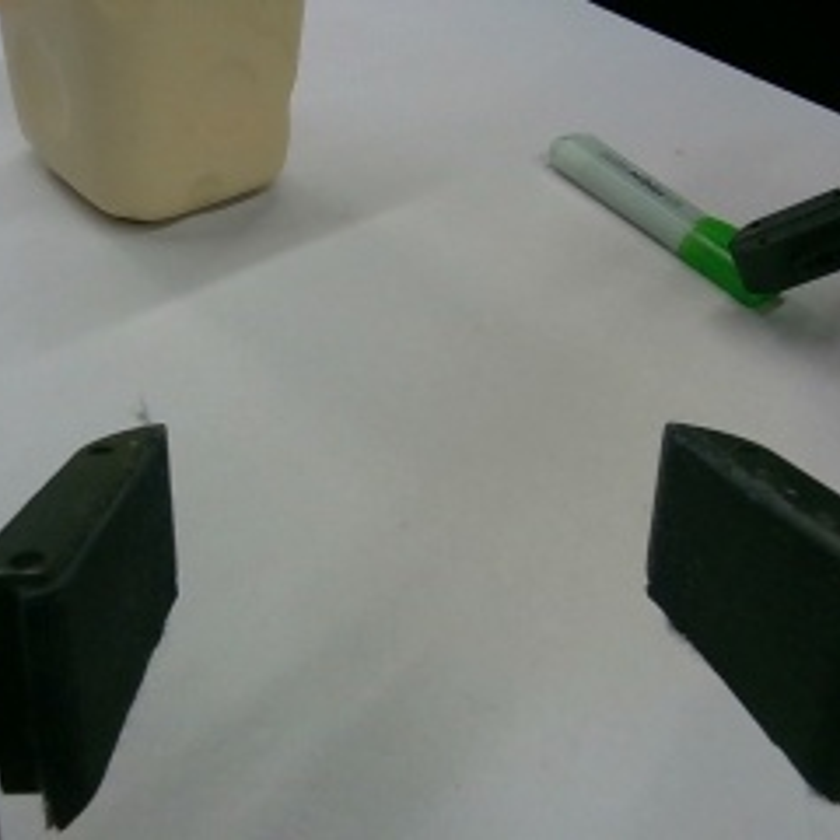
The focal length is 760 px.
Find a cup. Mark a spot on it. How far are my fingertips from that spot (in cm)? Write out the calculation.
Where the fingertips would meet: pixel (417, 471), depth ~ 11.4 cm
Cup: pixel (155, 92), depth ~ 23.5 cm
Forward = object depth - fingertip depth = 23.5 - 11.4 = 12.1 cm
Right of the fingertips ~ -7.1 cm
Down from the fingertips ~ -10.9 cm
Distance = sqrt(forward**2 + right**2 + down**2) = sqrt(12.1**2 + (-7.1)**2 + (-10.9)**2) = 17.8 cm
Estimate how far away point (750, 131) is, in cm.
43.3
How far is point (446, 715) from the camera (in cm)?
16.9
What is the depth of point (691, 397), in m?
0.26
